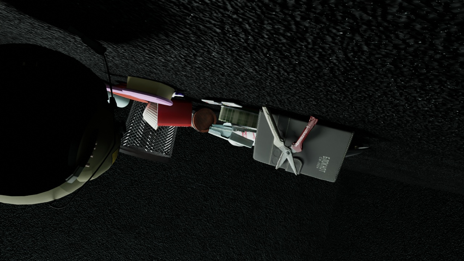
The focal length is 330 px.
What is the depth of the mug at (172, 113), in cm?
99.3
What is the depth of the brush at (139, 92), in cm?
86.6
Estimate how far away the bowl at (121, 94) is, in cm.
104.9
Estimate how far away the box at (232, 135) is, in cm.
88.4
